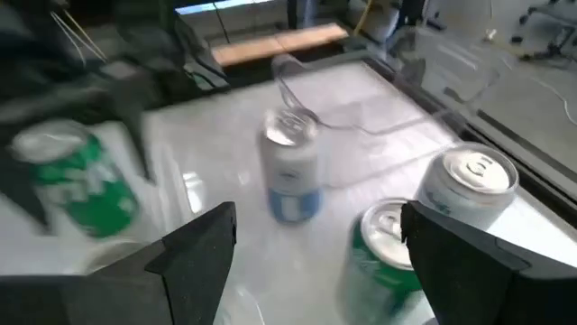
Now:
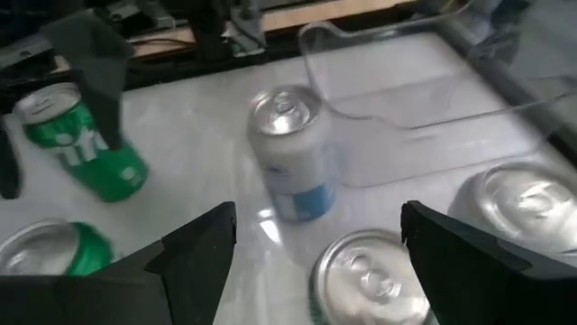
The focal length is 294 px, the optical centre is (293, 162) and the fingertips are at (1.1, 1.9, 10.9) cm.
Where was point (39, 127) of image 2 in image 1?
[47, 164]
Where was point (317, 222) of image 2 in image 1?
[314, 220]
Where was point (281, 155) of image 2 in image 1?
[294, 161]
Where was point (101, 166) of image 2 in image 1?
[100, 199]
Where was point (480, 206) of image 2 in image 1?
[450, 175]
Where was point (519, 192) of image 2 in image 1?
[469, 162]
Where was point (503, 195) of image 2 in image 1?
[461, 166]
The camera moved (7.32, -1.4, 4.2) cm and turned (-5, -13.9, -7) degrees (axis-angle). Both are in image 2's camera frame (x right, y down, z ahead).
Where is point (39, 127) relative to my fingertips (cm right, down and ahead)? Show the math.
In image 1: (47, 164)
Lens distortion: small
Corrected for the turn = (47, 164) rotated by (5, 13.9, 7) degrees = (151, 118)
Shift in x = 151 - 39 = 112 px
Pixels from centre = 151 - 293 = -142 px
Depth = (focal length * move right - pixels from centre * move ahead) / shift = (294 * 7.32 - (-142) * 4.2) / 112 = (2152.08 - (-596.4)) / 112 = 2748.48 / 112 = 24.5 cm
Right of the camera ~ -21.5 cm
Down from the camera ~ -3.0 cm
From the fingertips = (right, down, depth) - fingertips = (-21.5, -3.0, 24.5) - (1.1, 1.9, 10.9) = (-22.6, -4.9, 13.6) cm
Between the fingers? no
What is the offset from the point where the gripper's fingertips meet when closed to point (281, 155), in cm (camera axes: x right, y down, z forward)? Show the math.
In image 1: (294, 161)
Lens distortion: small
Corrected for the turn = (294, 161) rotated by (5, 13.9, 7) degrees = (369, 139)
Shift in x = 369 - 281 = 88 px
Pixels from centre = 369 - 293 = 76 px
Depth = (focal length * move right - pixels from centre * move ahead) / shift = (294 * 7.32 - 76 * 4.2) / 88 = (2152.08 - 319.2) / 88 = 1832.88 / 88 = 20.8 cm
Right of the camera = (x - centre x) * depth / focal length = (281 - 293) * 20.8 / 294 = -0.8 cm
Down from the camera = (y - centre y) * depth / focal length = (155 - 162) * 20.8 / 294 = -0.5 cm
From the fingertips = (right, down, depth) - fingertips = (-0.8, -0.5, 20.8) - (1.1, 1.9, 10.9) = (-1.9, -2.4, 9.9) cm
Between the fingers? no
